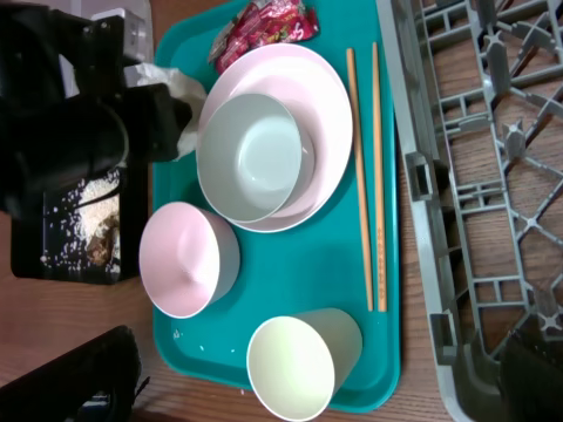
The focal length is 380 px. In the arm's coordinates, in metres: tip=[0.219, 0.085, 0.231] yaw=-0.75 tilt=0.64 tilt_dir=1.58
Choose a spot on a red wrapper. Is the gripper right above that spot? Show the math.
Red wrapper: at (272, 21)
Spot straight below the gripper: (430, 275)
Error right in the image ~ -0.164 m
Error up in the image ~ 0.223 m
Image right, in the arm's axes = (cos(yaw), sin(yaw)) = (cos(-0.75), sin(-0.75)) = (0.732, -0.682)
Image up, in the arm's axes = (-sin(yaw), cos(yaw)) = (0.682, 0.732)
Move = error right * image right + error up * image up = -0.164 * (0.732, -0.682) + 0.223 * (0.682, 0.732) = (0.032, 0.275) m
Target = tip + move = (0.219, 0.085) + (0.032, 0.275) = (0.251, 0.360) m
Distance to move = sqrt(0.032**2 + 0.275**2) = 0.277 m
Lined up (within 0.02 m)? 0.277 >= 0.02, so no
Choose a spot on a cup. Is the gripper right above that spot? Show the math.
Cup: at (306, 345)
Spot straight below the gripper: (430, 275)
Error right in the image ~ -0.098 m
Error up in the image ~ -0.064 m
Image right, in the arm's axes = (cos(yaw), sin(yaw)) = (cos(-0.75), sin(-0.75)) = (0.732, -0.682)
Image up, in the arm's axes = (-sin(yaw), cos(yaw)) = (0.682, 0.732)
Move = error right * image right + error up * image up = -0.098 * (0.732, -0.682) + (-0.064) * (0.682, 0.732) = (-0.115, 0.020) m
Target = tip + move = (0.219, 0.085) + (-0.115, 0.020) = (0.104, 0.105) m
Distance to move = sqrt((-0.115)**2 + 0.020**2) = 0.117 m
Lined up (within 0.02 m)? 0.117 >= 0.02, so no
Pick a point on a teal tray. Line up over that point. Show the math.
Teal tray: at (302, 263)
Spot straight below the gripper: (430, 275)
Error right in the image ~ -0.143 m
Error up in the image ~ -0.011 m (as if seen from straight overhead; perspective puts the point's pixel above the landing spot)
Image right, in the arm's axes = (cos(yaw), sin(yaw)) = (cos(-0.75), sin(-0.75)) = (0.732, -0.682)
Image up, in the arm's axes = (-sin(yaw), cos(yaw)) = (0.682, 0.732)
Move = error right * image right + error up * image up = -0.143 * (0.732, -0.682) + (-0.011) * (0.682, 0.732) = (-0.112, 0.089) m
Target = tip + move = (0.219, 0.085) + (-0.112, 0.089) = (0.107, 0.174) m
Distance to move = sqrt((-0.112)**2 + 0.089**2) = 0.143 m
Lined up to begin with (within 0.02 m)? 0.143 >= 0.02, so no
